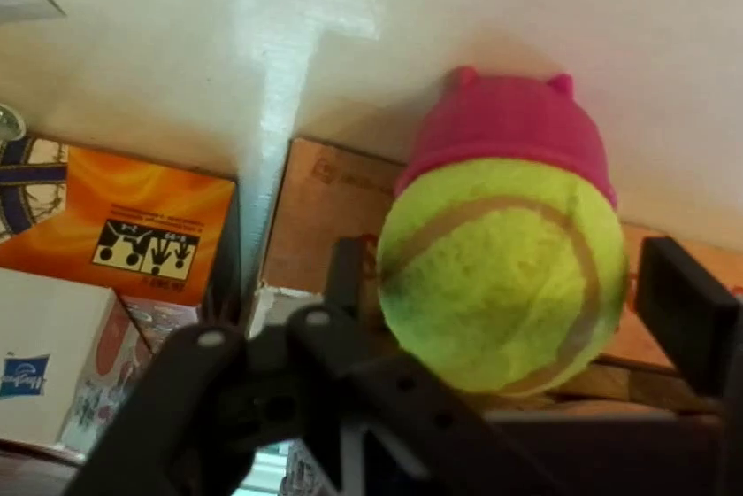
> Taking image rows numbered from the top, is the row of the yellow-green tennis ball minus the row of the pink cup negative or positive? Answer in JSON.
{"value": "positive"}
> Where, left or right, would the pink cup be in a left-right mirrored copy of the picture? Answer in JSON.
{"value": "left"}
> Suppose the image is a map with north at the top. Is the yellow-green tennis ball north of the pink cup? Answer in JSON.
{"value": "no"}
> Swinging the camera to the left, is the yellow-green tennis ball lost from view later or earlier than the middle of the current shot? Answer in JSON.
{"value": "earlier"}
